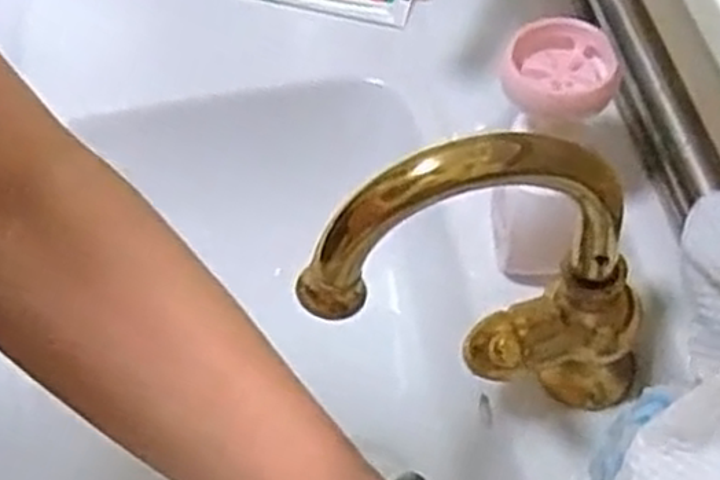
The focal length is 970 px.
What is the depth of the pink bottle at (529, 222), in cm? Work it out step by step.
Edge pixels: (576, 18), (505, 276)
Actual size ≈ 16.4 cm
Size in pixels = √((576 - 505)² + (276 - 18)²) = 268 px
Depth = focal length × actual size / size in pixels = 970 × 16.4 / 268 = 59.4 cm
